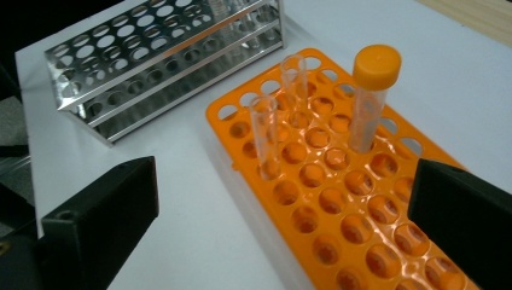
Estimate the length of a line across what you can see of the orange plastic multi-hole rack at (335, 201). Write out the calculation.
Actual size: about 12.3 cm
Edges: (283, 237), (427, 138)
Size in the image = sqrt((427 - 283)^2 + (237 - 138)^2) = 175 px
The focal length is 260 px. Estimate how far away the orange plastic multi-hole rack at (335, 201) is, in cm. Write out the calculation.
Depth = focal length * actual size / size in the image = 260 * 12.3 / 175 = 18.3 cm
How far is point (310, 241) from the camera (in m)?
0.165
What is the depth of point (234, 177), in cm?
25.1
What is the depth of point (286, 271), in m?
0.202
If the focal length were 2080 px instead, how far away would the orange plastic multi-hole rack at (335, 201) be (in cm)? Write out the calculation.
Depth = focal length * actual size / size in the image = 2080 * 12.3 / 175 = 146.2 cm
